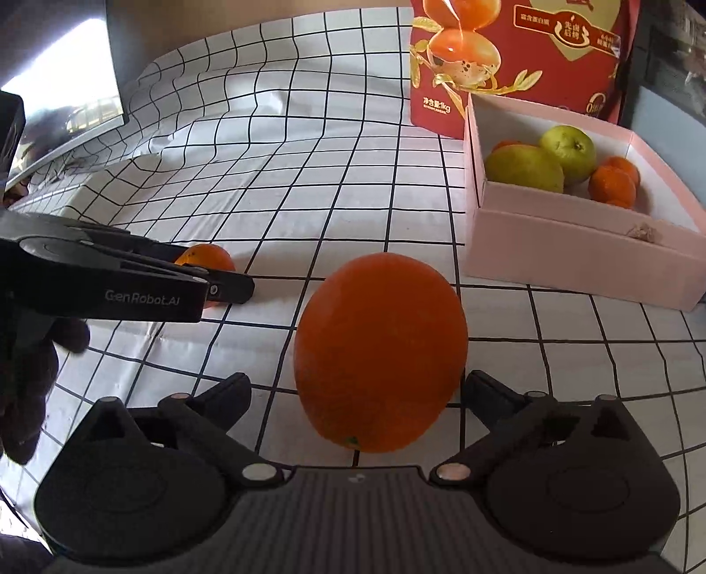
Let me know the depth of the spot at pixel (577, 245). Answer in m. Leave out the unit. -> 0.156
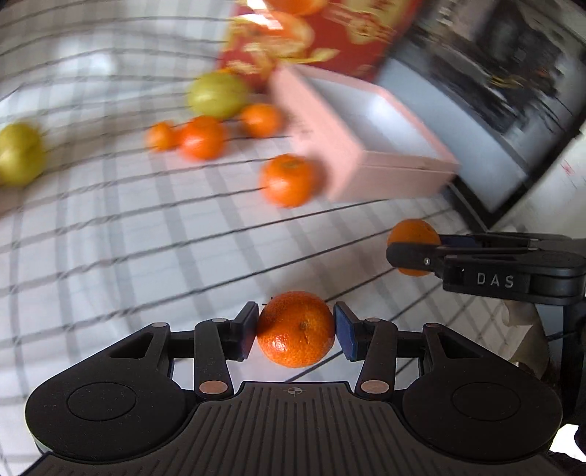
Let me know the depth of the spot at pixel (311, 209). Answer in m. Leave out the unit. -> 0.254
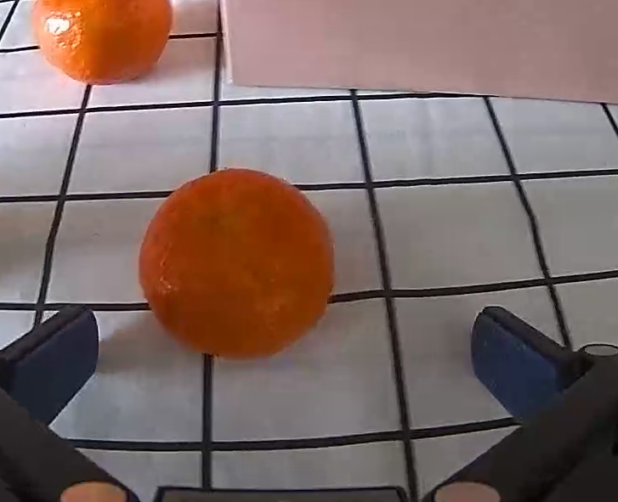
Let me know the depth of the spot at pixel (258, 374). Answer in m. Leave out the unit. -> 0.156
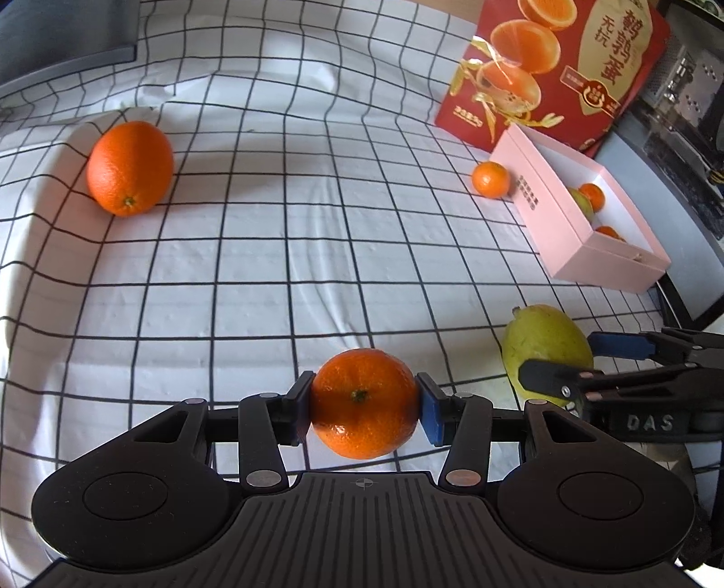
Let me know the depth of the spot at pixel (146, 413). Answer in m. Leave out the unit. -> 0.145
